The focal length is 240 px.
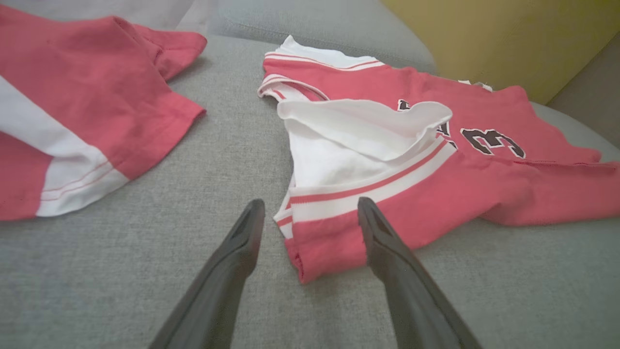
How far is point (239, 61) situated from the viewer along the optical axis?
9.88 inches

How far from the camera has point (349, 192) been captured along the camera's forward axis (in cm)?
14.2

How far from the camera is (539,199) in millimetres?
196

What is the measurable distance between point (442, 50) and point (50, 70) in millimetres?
778

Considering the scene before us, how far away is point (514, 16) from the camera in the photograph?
465 millimetres

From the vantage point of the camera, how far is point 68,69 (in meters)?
0.130

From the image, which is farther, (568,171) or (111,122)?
(568,171)

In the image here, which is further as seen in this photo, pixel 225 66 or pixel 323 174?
pixel 225 66

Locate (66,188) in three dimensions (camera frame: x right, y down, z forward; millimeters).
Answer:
(-128, 2, 119)

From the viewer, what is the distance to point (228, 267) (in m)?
0.069

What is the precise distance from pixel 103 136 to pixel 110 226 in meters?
0.051

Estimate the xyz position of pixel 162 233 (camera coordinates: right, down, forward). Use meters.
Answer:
(-0.078, 0.026, 0.123)

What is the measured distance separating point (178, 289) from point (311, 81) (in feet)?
0.699

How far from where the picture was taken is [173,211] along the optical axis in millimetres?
131

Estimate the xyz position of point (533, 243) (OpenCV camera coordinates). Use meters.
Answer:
(0.175, 0.046, 0.178)

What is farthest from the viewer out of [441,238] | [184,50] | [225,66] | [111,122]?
[225,66]

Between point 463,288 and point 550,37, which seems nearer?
point 463,288

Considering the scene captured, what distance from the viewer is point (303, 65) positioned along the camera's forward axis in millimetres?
252

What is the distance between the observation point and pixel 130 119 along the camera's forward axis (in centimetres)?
14.0

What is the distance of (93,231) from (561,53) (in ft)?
2.796

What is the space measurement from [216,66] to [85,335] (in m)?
0.231

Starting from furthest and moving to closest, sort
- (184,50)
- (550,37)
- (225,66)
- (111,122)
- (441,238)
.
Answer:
(550,37), (225,66), (184,50), (441,238), (111,122)

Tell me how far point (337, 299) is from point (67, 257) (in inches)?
5.28
